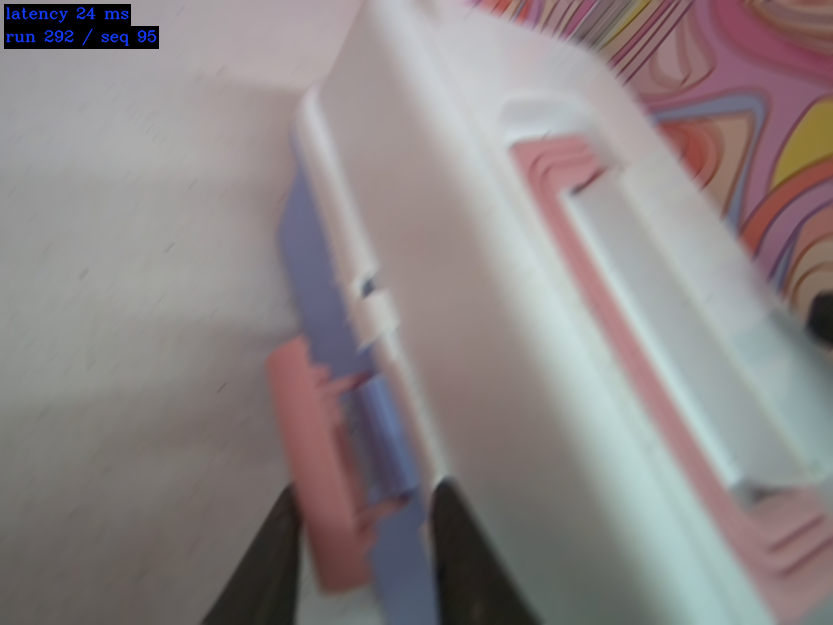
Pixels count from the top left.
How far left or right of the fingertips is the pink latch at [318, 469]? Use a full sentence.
The lateral offset of the pink latch at [318, 469] from the gripper fingertips is 1.0 centimeters left.
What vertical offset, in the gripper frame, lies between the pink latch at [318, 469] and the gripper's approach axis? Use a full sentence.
The vertical component of the pink latch at [318, 469]'s offset from the gripper axis, in the wrist image, is 1.6 centimeters up.
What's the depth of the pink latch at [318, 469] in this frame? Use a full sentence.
Seen from the camera, the pink latch at [318, 469] lies at a depth of 8.5 centimeters.
